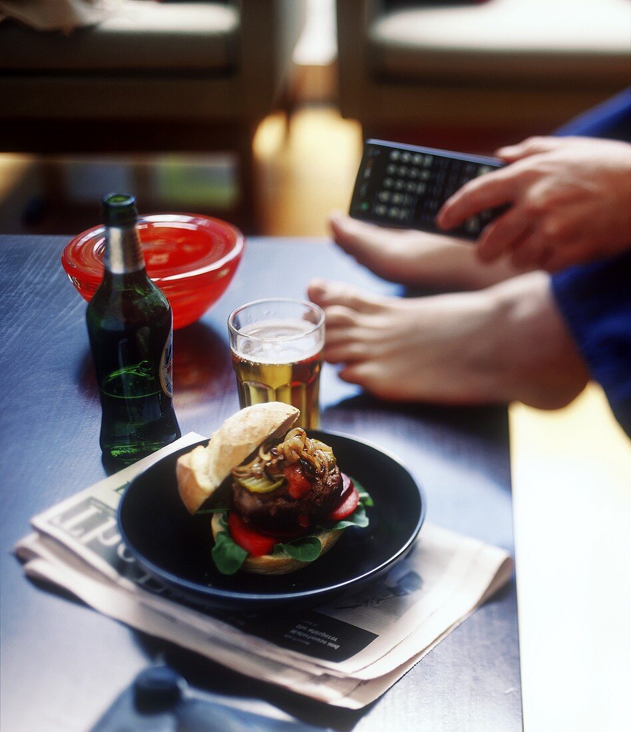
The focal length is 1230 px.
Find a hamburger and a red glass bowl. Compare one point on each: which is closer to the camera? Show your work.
Hamburger: pixel (269, 492), depth ~ 85.7 cm
Red glass bowl: pixel (168, 261), depth ~ 109.8 cm
Compare the depths: 85.7 < 109.8
Answer: hamburger
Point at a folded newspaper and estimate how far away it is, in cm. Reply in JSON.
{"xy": [297, 637], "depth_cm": 83.9}
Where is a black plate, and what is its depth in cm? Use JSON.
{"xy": [309, 585], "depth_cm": 86.6}
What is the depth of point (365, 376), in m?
1.168
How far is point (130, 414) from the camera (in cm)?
95.7
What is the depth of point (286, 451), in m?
0.867
